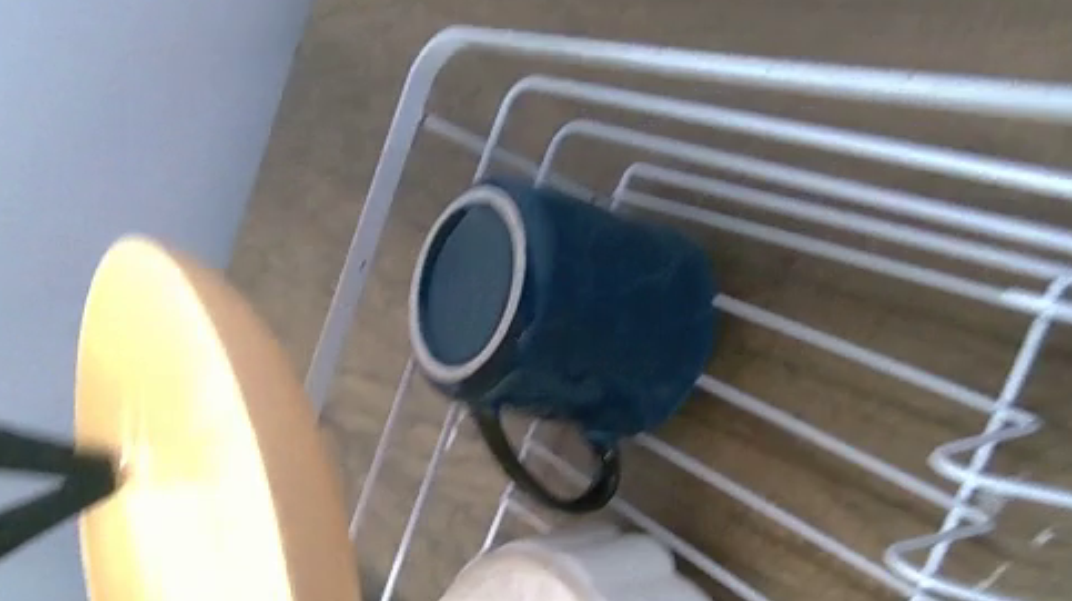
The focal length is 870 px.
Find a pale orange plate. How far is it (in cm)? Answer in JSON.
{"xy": [220, 540], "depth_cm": 29.8}
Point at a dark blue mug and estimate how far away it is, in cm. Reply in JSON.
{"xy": [564, 309], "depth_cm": 28.7}
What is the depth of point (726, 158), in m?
0.360
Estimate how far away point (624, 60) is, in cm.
41.6
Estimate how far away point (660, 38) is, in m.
0.403
